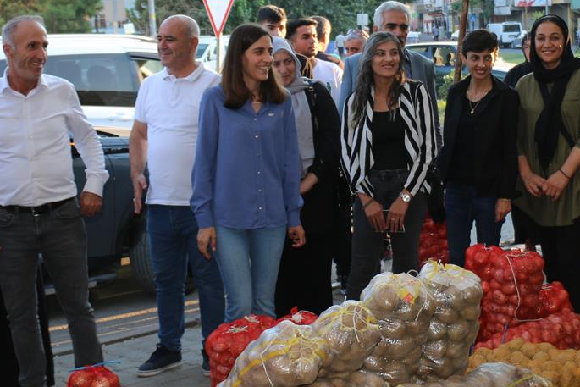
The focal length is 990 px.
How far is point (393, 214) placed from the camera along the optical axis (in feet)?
19.0

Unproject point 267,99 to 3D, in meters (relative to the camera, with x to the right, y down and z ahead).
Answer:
(-0.12, -0.52, 5.41)

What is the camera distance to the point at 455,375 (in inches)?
161

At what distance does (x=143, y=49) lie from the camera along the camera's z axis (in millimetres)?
9822

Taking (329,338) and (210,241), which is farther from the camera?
(210,241)

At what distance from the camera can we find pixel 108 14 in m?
26.6

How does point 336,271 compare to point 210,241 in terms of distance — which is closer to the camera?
point 210,241

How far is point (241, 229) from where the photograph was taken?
17.6 ft

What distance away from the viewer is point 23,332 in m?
5.37

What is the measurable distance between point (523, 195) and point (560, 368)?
1.79 metres

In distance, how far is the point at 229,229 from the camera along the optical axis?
5.36m

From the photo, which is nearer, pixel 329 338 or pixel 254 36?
pixel 329 338

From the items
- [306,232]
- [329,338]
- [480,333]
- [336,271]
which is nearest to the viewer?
[329,338]

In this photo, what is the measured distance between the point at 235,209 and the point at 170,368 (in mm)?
1458

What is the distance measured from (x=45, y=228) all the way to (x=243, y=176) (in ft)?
3.48

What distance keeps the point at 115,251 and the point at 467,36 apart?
11.1ft

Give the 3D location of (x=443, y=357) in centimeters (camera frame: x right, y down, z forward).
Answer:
(63, 67, 404)

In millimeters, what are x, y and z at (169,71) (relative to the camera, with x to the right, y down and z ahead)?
(-717, -734, 5955)

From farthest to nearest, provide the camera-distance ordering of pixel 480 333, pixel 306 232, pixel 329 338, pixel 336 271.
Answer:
pixel 336 271 → pixel 306 232 → pixel 480 333 → pixel 329 338

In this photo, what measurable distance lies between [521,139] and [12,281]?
3.01 m

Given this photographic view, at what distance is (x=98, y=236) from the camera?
304 inches

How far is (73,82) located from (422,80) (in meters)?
3.91

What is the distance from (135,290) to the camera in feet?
28.7
